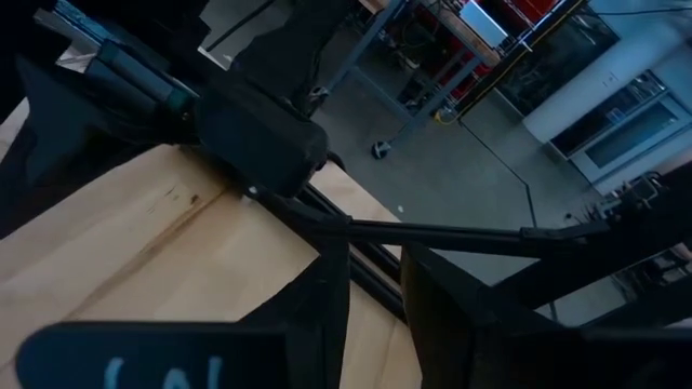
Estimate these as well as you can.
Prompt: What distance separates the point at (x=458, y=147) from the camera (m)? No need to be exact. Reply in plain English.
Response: About 3.8 m from the camera.

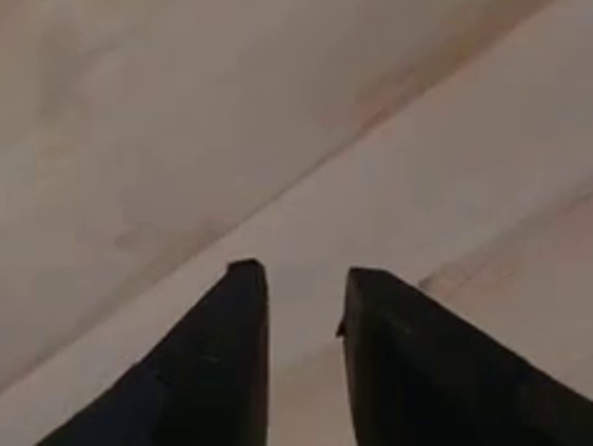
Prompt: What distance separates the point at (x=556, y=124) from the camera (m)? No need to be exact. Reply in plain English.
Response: About 0.2 m from the camera.

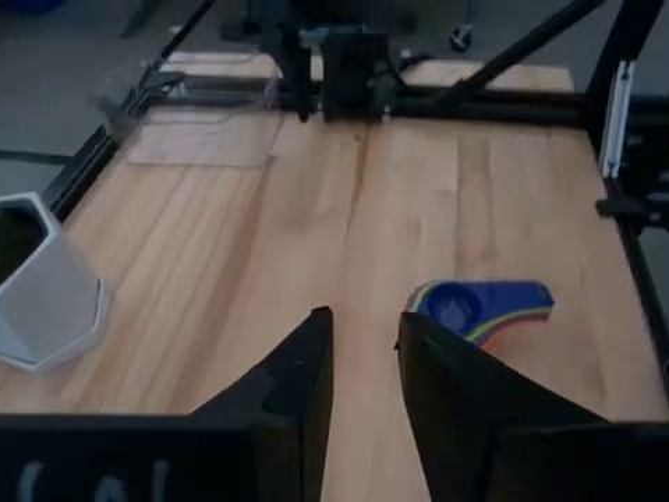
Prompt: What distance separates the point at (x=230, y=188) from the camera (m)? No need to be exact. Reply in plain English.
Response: About 0.6 m from the camera.

